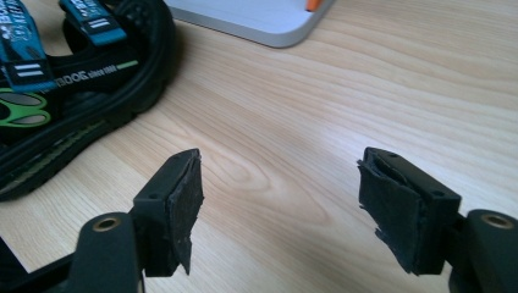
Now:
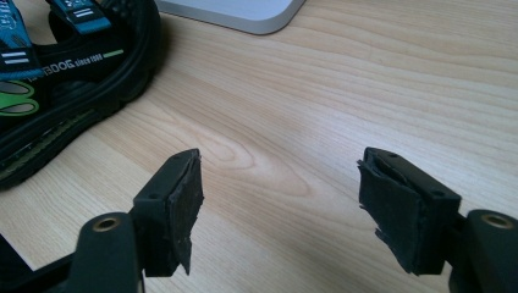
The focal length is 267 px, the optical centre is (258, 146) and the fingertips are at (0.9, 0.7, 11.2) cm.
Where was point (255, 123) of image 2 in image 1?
[271, 142]
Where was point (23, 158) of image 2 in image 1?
[33, 168]
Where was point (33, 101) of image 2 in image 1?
[45, 113]
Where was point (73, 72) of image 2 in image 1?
[87, 83]
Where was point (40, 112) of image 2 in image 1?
[51, 123]
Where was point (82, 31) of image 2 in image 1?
[97, 42]
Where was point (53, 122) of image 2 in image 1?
[64, 133]
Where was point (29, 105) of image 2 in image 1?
[41, 116]
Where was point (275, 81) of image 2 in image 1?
[292, 98]
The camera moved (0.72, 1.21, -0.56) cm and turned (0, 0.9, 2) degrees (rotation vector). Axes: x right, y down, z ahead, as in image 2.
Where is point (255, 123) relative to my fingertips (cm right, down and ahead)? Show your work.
In image 1: (271, 142)
Lens distortion: small
Without the rotation = (271, 142) rotated by (0, -0.9, -2) degrees = (267, 142)
Shift in y = 142 - 123 = 19 px
Pixels from centre = 142 - 146 = -4 px
Depth = (focal length * move down - pixels from centre * move ahead) / shift = (267 * 1.21 - (-4) * (-0.56)) / 19 = (323.07 - 2.24) / 19 = 320.83 / 19 = 16.9 cm
Right of the camera = (x - centre x) * depth / focal length = (255 - 258) * 16.9 / 267 = -0.2 cm
Down from the camera = (y - centre y) * depth / focal length = (123 - 146) * 16.9 / 267 = -1.5 cm
From the fingertips = (right, down, depth) - fingertips = (-0.2, -1.5, 16.9) - (0.9, 0.7, 11.2) = (-1.1, -2.2, 5.7) cm
Between the fingers? no
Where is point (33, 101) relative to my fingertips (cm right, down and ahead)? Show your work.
In image 1: (45, 113)
Lens distortion: small
Without the rotation = (45, 113) rotated by (0, -0.9, -2) degrees = (37, 120)
Shift in y = 120 - 101 = 19 px
Pixels from centre = 120 - 146 = -26 px
Depth = (focal length * move down - pixels from centre * move ahead) / shift = (267 * 1.21 - (-26) * (-0.56)) / 19 = (323.07 - 14.56) / 19 = 308.51 / 19 = 16.2 cm
Right of the camera ≈ -13.8 cm
Down from the camera ≈ -2.7 cm
From the fingertips = (right, down, depth) - fingertips = (-13.8, -2.7, 16.2) - (0.9, 0.7, 11.2) = (-14.7, -3.4, 5.0) cm
Between the fingers? no
